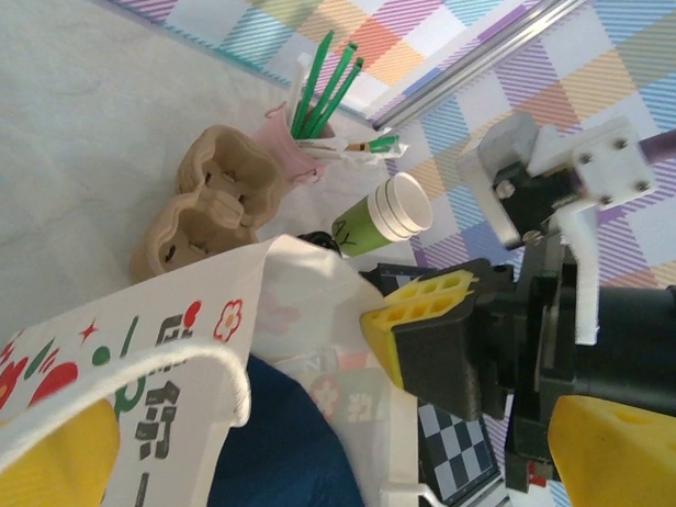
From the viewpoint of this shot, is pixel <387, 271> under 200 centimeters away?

yep

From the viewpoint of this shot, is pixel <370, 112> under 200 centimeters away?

yep

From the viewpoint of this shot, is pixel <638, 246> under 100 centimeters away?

yep

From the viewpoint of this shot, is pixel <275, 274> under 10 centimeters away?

nope

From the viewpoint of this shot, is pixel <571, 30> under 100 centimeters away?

yep

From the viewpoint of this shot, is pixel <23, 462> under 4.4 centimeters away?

nope

